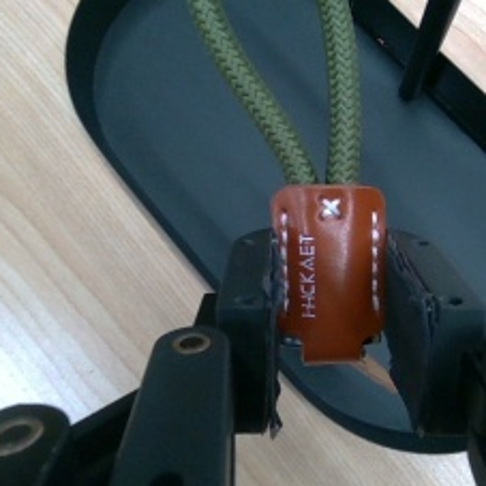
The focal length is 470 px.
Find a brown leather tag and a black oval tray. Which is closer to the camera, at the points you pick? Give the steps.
Brown leather tag: pixel (326, 255), depth ≈ 8.5 cm
Black oval tray: pixel (161, 135), depth ≈ 25.0 cm
Compare the depths: 8.5 < 25.0
Closer to the camera: brown leather tag
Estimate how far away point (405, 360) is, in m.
0.079
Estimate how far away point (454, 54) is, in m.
0.249
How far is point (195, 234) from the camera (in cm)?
23.9
